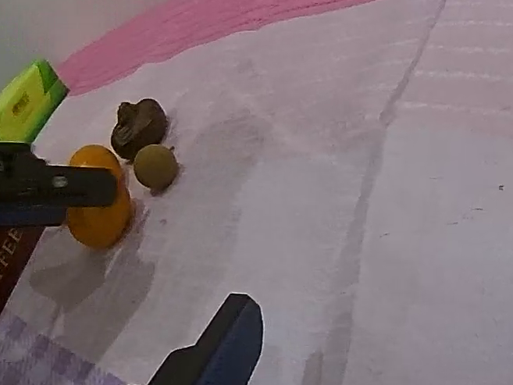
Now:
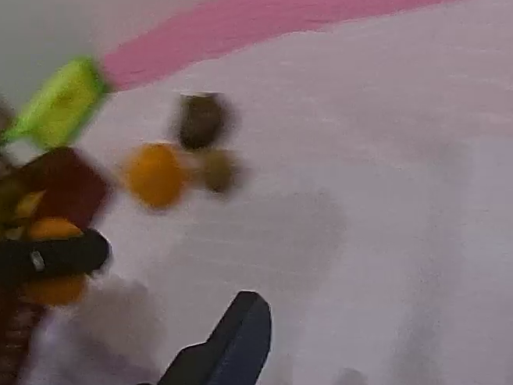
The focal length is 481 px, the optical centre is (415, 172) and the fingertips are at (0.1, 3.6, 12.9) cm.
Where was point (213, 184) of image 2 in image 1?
[155, 185]
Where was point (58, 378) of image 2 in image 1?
[13, 379]
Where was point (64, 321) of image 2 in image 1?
[17, 323]
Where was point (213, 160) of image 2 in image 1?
[154, 161]
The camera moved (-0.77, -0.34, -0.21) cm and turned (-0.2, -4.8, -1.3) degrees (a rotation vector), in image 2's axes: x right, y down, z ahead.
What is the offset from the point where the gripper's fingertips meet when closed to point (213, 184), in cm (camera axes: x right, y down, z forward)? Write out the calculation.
Same point in image 1: (155, 185)
Lens distortion: too large to triangulate
Estimated depth ≈ 23.4 cm
Right of the camera ≈ -10.5 cm
Down from the camera ≈ 0.7 cm
From the fingertips = (right, down, depth) - fingertips = (-10.5, 0.7, 23.4) - (0.1, 3.6, 12.9) = (-10.6, -2.9, 10.5) cm
Between the fingers? no
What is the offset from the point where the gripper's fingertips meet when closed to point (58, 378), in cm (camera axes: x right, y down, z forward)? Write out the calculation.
Same point in image 1: (13, 379)
Lens distortion: too large to triangulate
Estimated depth ≈ 17.6 cm
Right of the camera ≈ -18.0 cm
Down from the camera ≈ 10.4 cm
From the fingertips = (right, down, depth) - fingertips = (-18.0, 10.4, 17.6) - (0.1, 3.6, 12.9) = (-18.1, 6.8, 4.7) cm
Between the fingers? no
